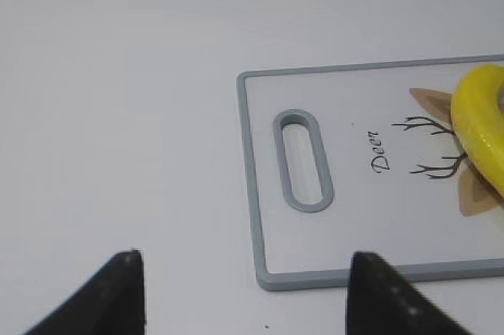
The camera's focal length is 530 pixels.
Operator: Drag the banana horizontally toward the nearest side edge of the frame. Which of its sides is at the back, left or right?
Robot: left
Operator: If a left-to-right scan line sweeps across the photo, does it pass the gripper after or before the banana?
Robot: before
